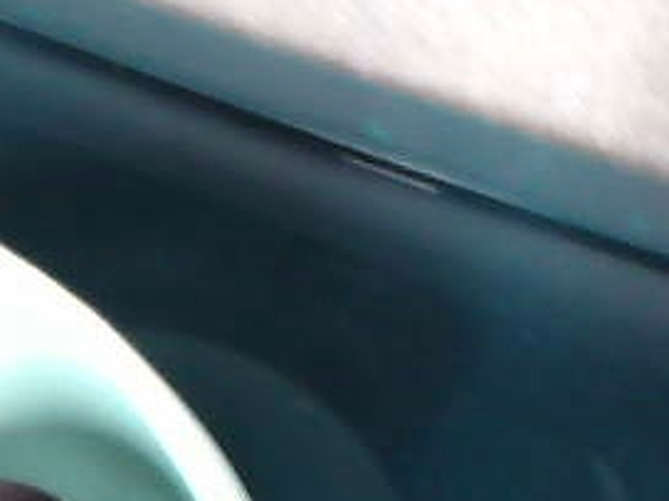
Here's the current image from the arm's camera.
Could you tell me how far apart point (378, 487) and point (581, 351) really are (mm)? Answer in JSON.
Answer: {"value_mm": 34}
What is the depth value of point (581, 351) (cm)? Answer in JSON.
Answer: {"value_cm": 15.5}
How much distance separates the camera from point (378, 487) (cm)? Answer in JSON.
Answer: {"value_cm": 15.5}
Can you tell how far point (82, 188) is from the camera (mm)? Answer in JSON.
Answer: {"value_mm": 171}
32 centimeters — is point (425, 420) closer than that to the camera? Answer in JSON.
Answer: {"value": true}
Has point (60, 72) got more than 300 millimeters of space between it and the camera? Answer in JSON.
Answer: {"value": false}
